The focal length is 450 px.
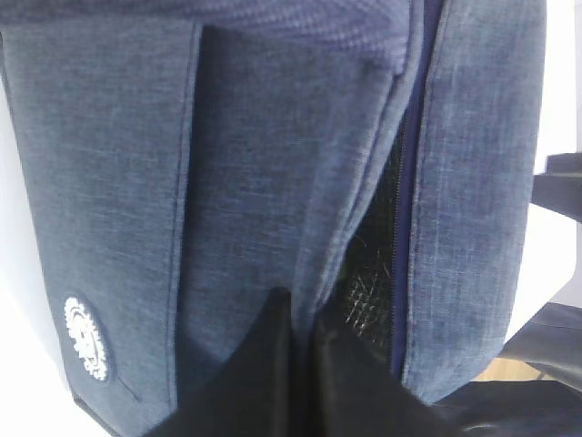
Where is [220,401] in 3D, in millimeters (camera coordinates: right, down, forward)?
(-11, 30, 70)

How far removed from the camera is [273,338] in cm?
9.0

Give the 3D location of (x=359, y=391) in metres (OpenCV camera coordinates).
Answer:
(0.011, 0.030, 0.073)

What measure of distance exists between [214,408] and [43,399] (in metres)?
0.228

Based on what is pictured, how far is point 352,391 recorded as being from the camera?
0.072m

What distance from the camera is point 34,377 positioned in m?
0.240

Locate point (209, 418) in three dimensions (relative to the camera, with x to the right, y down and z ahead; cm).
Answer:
(-1.2, 3.1, 6.5)

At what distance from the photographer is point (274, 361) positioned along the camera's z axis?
8.2 cm

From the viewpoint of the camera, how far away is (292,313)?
0.102 m

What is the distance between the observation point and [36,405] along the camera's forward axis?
0.797 ft

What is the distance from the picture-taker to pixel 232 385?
0.074m

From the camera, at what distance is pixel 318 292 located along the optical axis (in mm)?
102

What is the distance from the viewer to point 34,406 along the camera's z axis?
0.242 m
